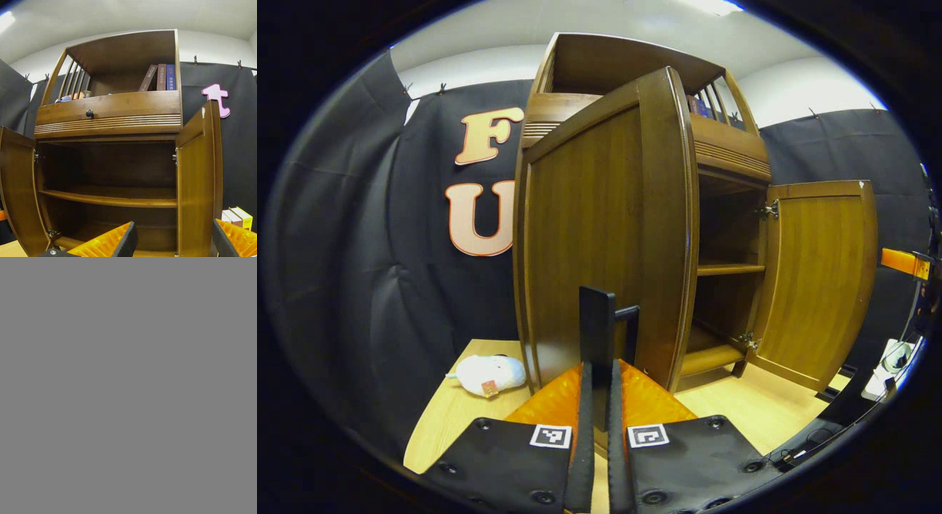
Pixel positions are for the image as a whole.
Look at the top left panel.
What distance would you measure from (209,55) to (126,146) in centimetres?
207.6

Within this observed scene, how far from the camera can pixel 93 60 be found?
92.9 centimetres

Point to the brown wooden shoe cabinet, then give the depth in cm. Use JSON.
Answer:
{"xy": [110, 113], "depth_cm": 53.1}

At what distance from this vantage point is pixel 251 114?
923mm

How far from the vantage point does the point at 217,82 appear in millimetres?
1093

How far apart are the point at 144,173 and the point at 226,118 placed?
2.371 ft

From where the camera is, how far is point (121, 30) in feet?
7.68

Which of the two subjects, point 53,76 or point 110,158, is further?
point 110,158

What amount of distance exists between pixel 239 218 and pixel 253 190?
0.58 metres

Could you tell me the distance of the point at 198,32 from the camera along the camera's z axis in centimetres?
218.6

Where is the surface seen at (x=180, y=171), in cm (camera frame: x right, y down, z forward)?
(13.6, 13.0, 39.9)

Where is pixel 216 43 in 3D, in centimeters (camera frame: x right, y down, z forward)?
(130.0, -168.1, 201.6)

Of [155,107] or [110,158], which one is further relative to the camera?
[110,158]

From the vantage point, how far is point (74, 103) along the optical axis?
1.933 feet

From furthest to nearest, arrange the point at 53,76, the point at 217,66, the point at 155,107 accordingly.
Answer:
the point at 217,66
the point at 53,76
the point at 155,107

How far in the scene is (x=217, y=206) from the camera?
13.7 cm

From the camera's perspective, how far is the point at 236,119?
950mm

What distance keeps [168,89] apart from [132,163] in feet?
1.58
